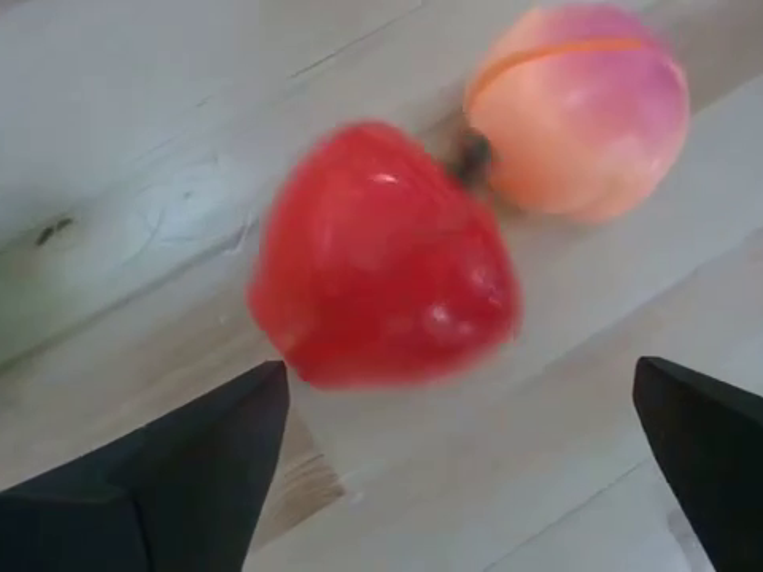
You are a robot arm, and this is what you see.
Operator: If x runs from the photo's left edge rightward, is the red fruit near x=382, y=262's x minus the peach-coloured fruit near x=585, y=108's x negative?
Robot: yes
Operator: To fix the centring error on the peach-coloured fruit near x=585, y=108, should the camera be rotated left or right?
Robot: right
